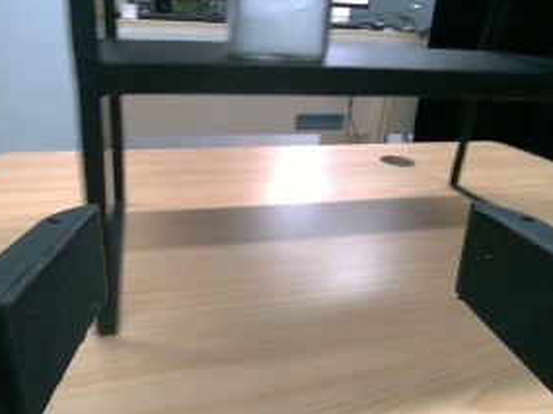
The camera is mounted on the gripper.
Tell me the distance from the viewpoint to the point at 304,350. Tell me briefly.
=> That's 28.2 cm.
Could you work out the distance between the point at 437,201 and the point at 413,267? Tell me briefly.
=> They're about 17.8 cm apart.
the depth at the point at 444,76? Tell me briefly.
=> 26.8 cm.
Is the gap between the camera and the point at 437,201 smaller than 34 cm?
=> No.
